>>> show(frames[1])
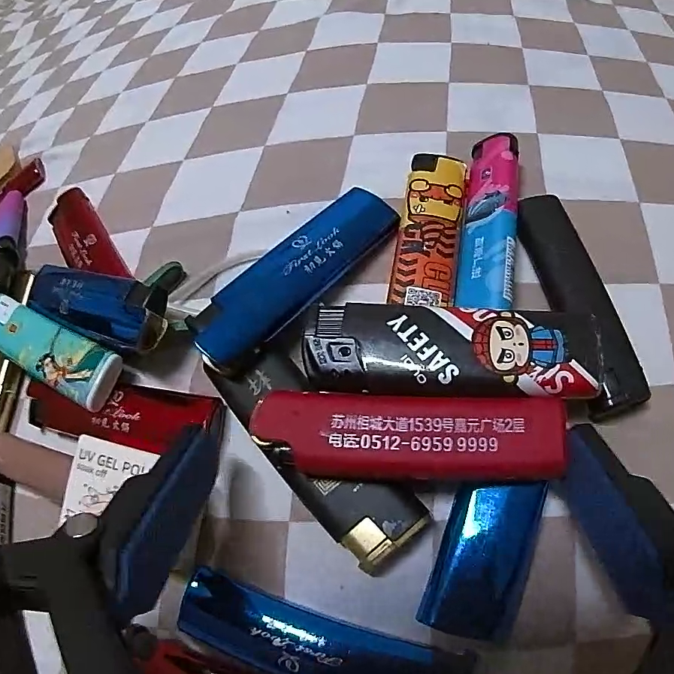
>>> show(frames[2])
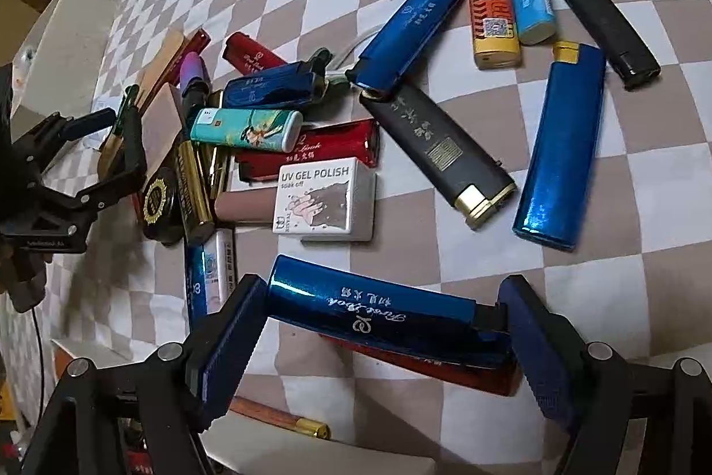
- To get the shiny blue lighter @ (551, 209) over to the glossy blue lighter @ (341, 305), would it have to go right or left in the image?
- Left.
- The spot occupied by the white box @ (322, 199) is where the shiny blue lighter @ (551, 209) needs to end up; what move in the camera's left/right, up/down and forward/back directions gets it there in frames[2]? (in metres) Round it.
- Left 0.08 m, up 0.00 m, forward 0.03 m.
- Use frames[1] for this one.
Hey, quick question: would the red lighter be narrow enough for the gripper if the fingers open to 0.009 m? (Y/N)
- N.
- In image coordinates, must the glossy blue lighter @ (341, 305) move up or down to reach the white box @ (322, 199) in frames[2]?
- Up.
